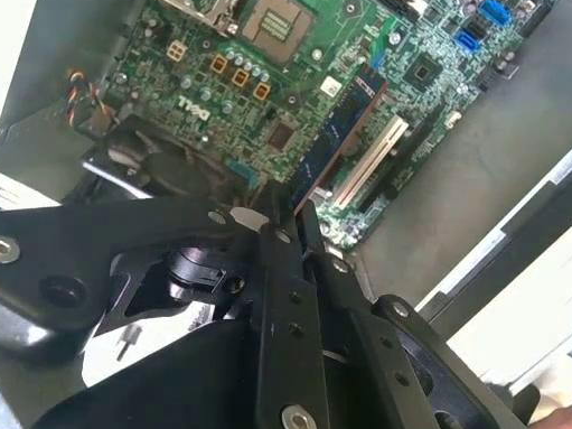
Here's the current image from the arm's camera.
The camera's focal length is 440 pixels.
Operator: I want to know how far the spot at pixel column 50, row 26 is from the camera. Roughly is fine. Don't use digits.
Robot: Twenty-one centimetres
Operator: Give me the direct distance from the spot at pixel column 50, row 26 to the spot at pixel column 502, row 157. Roughly is fine. Don't use digits.
Robot: Twenty-seven centimetres
Operator: Please report how much more distance separates the camera from the spot at pixel column 429, row 141 than from the spot at pixel column 49, row 28. Roughly is fine. Don't use digits.
Robot: Fifteen centimetres
